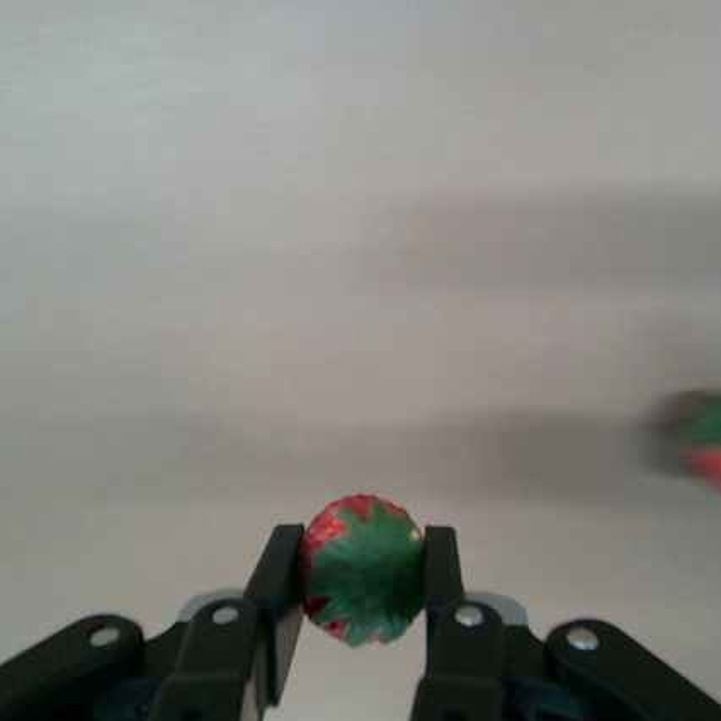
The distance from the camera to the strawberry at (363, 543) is 137 mm.
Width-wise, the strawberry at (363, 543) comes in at 25 mm.
